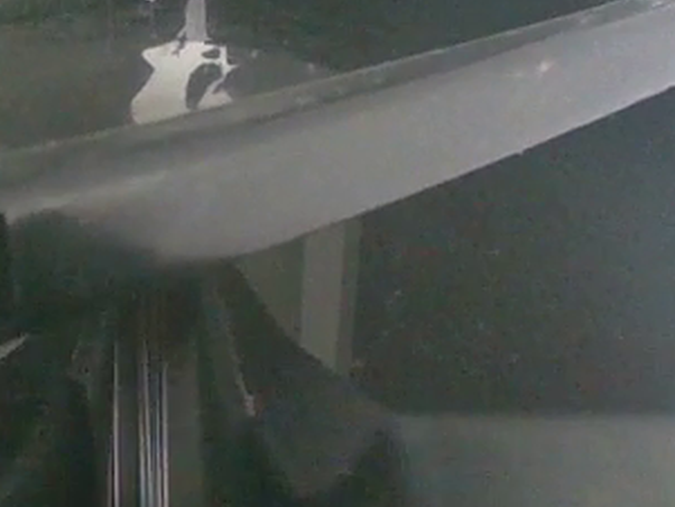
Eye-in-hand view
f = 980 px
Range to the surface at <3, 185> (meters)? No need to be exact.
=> 0.06 m
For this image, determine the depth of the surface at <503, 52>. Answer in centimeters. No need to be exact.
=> 10 cm
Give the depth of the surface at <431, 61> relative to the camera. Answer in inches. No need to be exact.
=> 4 in
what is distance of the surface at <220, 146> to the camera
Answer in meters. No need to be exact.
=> 0.08 m
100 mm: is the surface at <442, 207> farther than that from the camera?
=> yes
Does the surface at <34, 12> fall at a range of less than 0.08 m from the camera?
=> no
